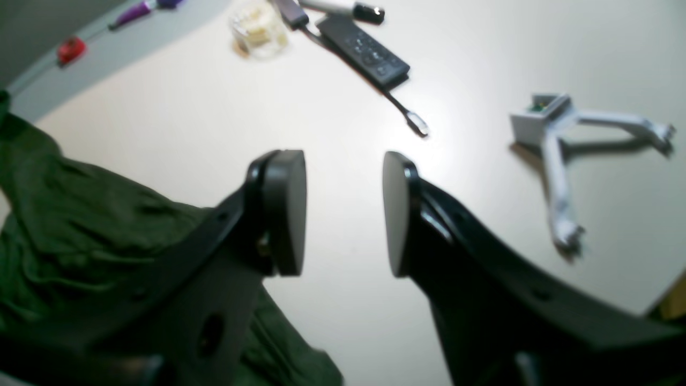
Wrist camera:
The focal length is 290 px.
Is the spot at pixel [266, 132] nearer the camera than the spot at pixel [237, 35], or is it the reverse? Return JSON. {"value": "spot at pixel [266, 132]"}
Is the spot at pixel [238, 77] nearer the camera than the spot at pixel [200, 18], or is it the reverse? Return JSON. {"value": "spot at pixel [238, 77]"}
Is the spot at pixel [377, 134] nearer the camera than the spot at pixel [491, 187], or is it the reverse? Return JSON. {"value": "spot at pixel [491, 187]"}
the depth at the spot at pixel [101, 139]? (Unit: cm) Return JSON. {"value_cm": 36.4}
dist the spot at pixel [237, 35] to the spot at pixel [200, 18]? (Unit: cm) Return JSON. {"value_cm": 13.0}
